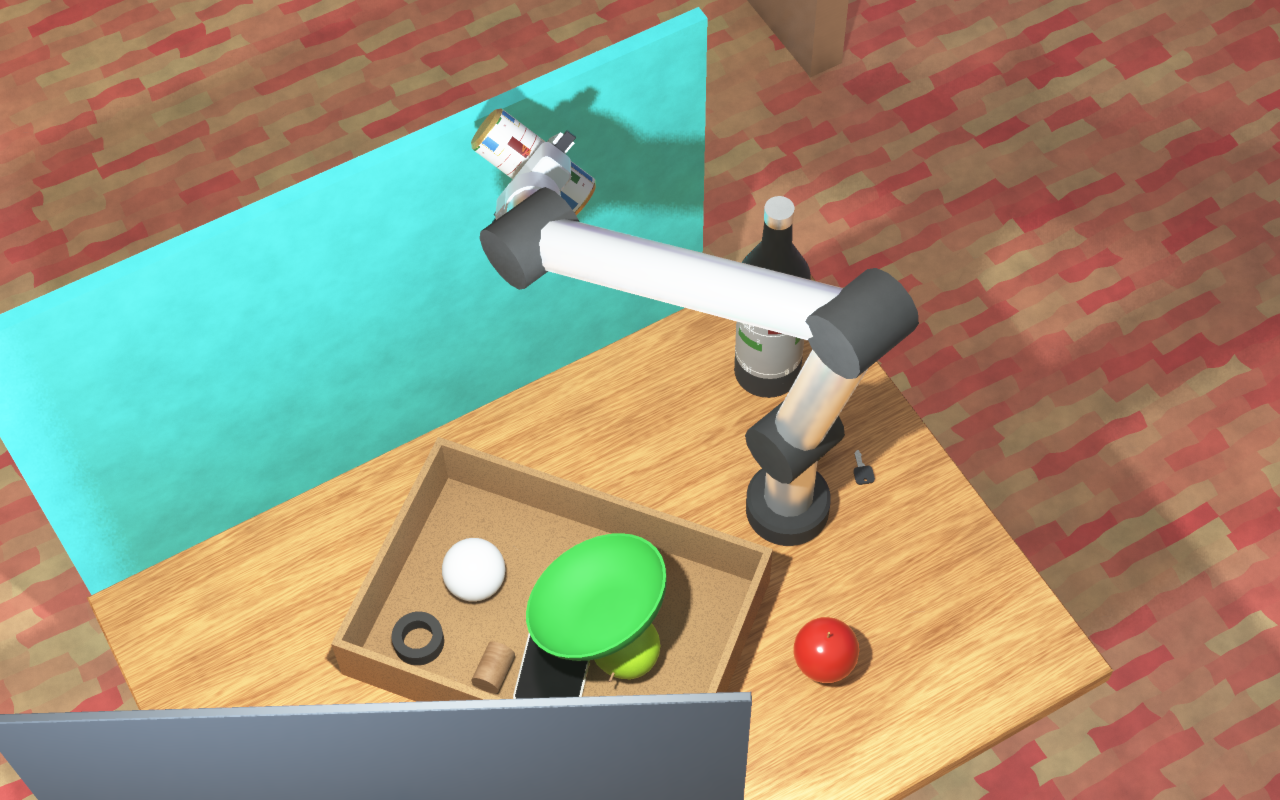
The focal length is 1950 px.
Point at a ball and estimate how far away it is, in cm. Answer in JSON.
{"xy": [473, 569], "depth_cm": 201.4}
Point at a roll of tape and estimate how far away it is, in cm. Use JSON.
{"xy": [425, 651], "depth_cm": 201.4}
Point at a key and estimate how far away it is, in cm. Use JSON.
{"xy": [862, 471], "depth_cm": 214.1}
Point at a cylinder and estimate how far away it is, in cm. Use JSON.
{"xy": [493, 667], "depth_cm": 199.2}
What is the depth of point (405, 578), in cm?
208.0
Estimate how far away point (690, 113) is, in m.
2.378
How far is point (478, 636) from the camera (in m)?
2.043
